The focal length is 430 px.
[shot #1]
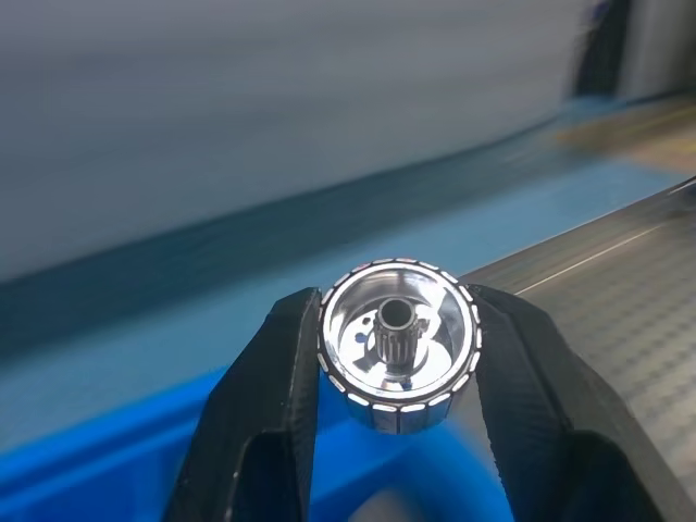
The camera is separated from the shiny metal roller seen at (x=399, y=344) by 3.4 in.
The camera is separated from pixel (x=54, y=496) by 7.2 in.
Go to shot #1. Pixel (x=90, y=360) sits 12.8 in from the camera.
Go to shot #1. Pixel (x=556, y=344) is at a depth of 2.8 in.
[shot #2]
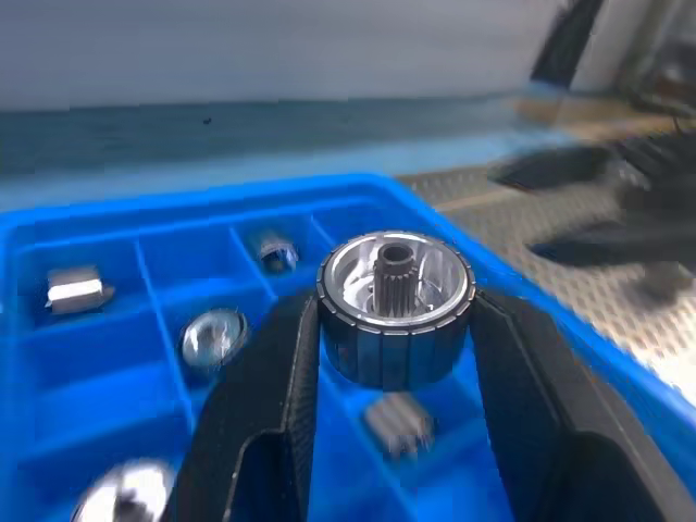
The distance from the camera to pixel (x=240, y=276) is 9.8 in.
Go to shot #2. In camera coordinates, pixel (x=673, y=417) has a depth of 6.4 in.
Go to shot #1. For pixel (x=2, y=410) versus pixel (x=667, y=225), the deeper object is pixel (x=667, y=225).
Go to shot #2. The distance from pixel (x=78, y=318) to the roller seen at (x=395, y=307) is 7.3 in.
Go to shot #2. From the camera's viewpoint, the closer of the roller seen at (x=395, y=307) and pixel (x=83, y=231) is the roller seen at (x=395, y=307).
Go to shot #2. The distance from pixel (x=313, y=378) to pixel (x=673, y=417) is 6.3 in.
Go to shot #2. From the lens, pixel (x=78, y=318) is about 8.3 in away.
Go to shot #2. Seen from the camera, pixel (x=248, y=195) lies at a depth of 10.0 in.
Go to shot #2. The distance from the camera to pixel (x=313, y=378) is 3.2 in.
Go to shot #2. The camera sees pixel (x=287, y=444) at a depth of 2.4 in.
